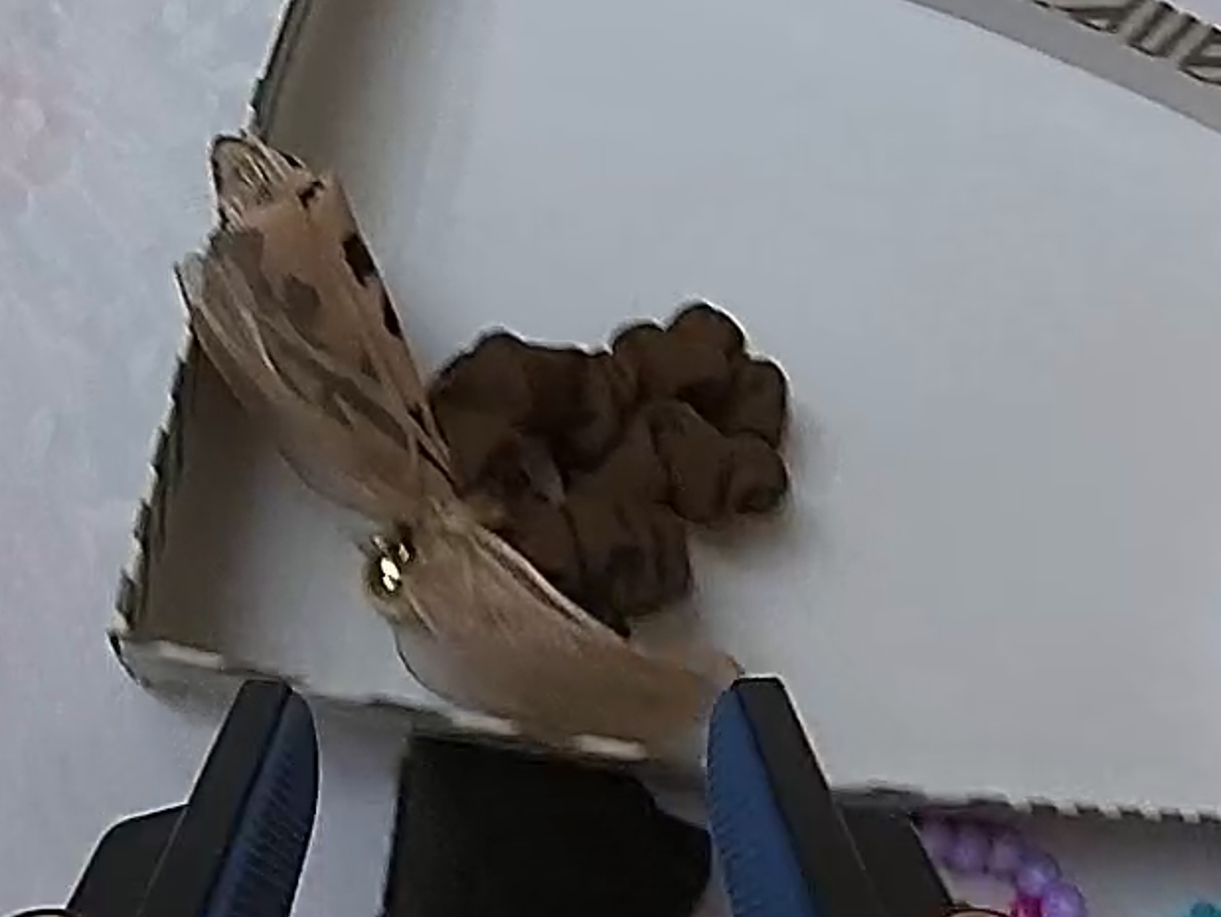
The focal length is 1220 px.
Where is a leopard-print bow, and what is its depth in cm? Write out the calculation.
Pixel: (291, 301)
Endpoints: (216, 232), (636, 746)
Size in pixels = sqrt((636 - 216)^2 + (746 - 232)^2) = 664 px
Actual size ≈ 10.2 cm
Distance from the camera = focal length * actual size / size in pixels = 1220 * 10.2 / 664 = 18.7 cm
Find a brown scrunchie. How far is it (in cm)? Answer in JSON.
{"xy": [597, 461], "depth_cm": 21.7}
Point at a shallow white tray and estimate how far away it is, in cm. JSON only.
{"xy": [1091, 293], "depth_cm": 29.2}
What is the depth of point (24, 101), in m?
0.240
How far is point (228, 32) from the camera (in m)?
0.259
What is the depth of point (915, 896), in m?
0.085
